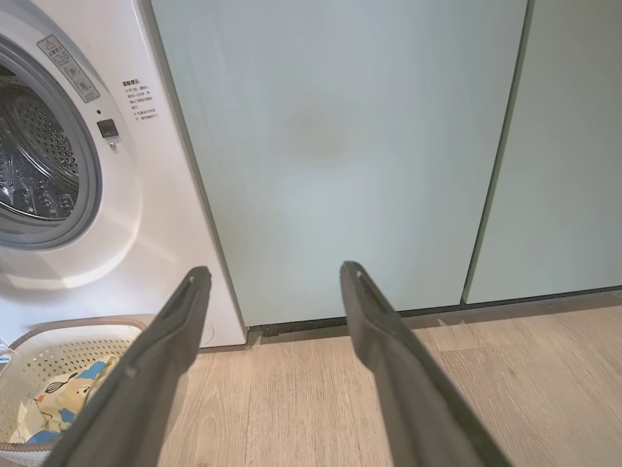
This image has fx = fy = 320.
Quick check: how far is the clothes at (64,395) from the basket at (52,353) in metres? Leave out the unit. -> 0.109
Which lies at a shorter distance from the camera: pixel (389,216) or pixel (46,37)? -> pixel (46,37)
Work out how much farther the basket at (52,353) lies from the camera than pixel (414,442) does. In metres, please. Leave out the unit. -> 0.505
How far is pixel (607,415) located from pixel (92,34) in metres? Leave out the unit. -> 0.895
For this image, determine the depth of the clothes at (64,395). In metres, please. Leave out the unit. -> 0.510
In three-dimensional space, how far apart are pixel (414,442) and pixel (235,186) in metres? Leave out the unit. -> 0.418
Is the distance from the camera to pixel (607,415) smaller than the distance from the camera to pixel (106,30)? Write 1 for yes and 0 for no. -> 0
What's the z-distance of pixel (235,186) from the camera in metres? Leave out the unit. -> 0.447
